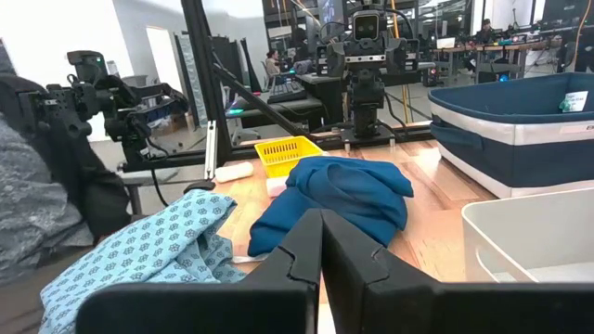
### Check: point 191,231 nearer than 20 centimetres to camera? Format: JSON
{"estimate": false}

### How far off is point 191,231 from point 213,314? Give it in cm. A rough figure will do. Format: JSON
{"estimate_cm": 28}

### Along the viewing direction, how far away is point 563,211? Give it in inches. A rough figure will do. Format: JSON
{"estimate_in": 11}

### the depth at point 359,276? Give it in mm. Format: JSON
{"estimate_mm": 63}

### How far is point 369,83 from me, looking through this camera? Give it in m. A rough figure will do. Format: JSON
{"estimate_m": 0.68}

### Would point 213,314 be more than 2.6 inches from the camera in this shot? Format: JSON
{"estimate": false}

